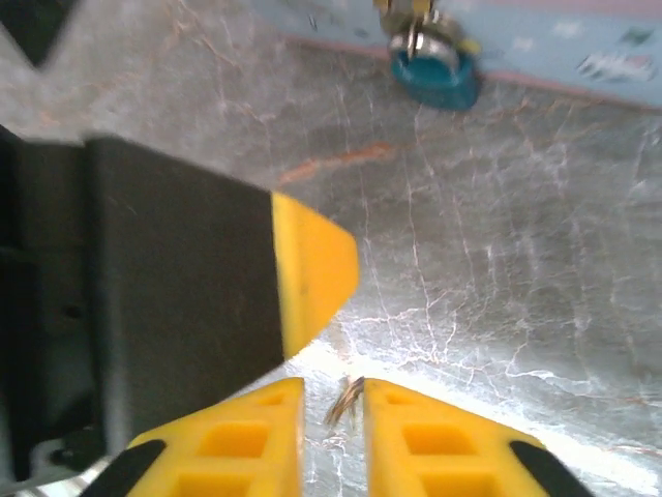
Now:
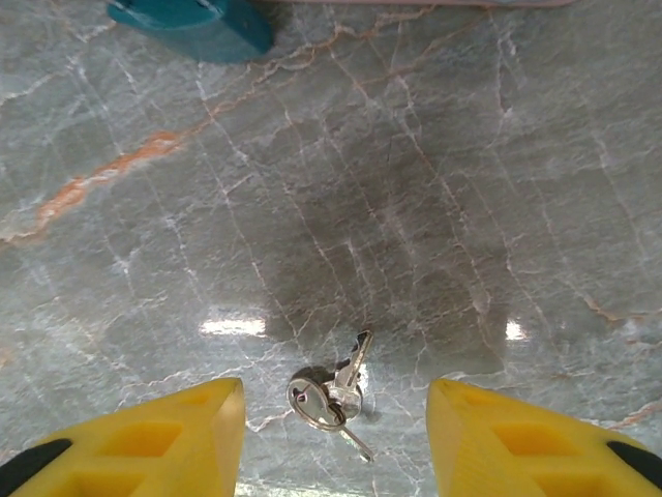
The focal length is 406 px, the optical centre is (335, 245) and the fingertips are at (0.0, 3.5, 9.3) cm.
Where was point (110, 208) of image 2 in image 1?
[327, 185]
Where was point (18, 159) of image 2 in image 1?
[280, 140]
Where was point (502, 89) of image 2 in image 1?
[639, 166]
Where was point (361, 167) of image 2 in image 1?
[514, 197]
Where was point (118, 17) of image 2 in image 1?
[394, 70]
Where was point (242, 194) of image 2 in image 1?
[422, 196]
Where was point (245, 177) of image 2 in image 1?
[428, 185]
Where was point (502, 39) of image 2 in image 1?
[648, 132]
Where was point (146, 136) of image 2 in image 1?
[369, 143]
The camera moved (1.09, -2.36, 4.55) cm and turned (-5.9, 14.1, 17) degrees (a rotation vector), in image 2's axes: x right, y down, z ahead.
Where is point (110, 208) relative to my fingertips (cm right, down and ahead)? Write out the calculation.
Same point in image 1: (327, 185)
Lens distortion: small
Without the rotation = (327, 185) rotated by (5.9, -14.1, -17) degrees = (200, 159)
Disparity in x = 200 - 110 = 90 px
Pixels from centre = 200 - 335 = -135 px
Depth = (focal length · move right - pixels from centre · move ahead) / disparity = (406 · 1.09 - (-135) · 4.55) / 90 = (442.54 - (-614.25)) / 90 = 1056.79 / 90 = 11.7 cm
Right of the camera = (x - centre x) · depth / focal length = (110 - 335) · 11.7 / 406 = -6.5 cm
Down from the camera = (y - centre y) · depth / focal length = (208 - 245) · 11.7 / 406 = -1.1 cm
Offset = (right, down, depth) - fingertips = (-6.5, -1.1, 11.7) - (0.0, 3.5, 9.3) = (-6.5, -4.6, 2.4) cm
Between the fingers? no
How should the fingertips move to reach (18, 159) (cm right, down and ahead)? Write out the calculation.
Same point in image 1: (280, 140)
Lens distortion: small
Without the rotation = (280, 140) rotated by (5.9, -14.1, -17) degrees = (131, 123)
Disparity in x = 131 - 18 = 113 px
Pixels from centre = 131 - 335 = -204 px
Depth = (focal length · move right - pixels from centre · move ahead) / disparity = (406 · 1.09 - (-204) · 4.55) / 113 = (442.54 - (-928.2)) / 113 = 1370.74 / 113 = 12.1 cm
Right of the camera ≈ -9.6 cm
Down from the camera ≈ -2.6 cm
Offset = (right, down, depth) - fingertips = (-9.6, -2.6, 12.1) - (0.0, 3.5, 9.3) = (-9.6, -6.1, 2.8) cm
Between the fingers? no
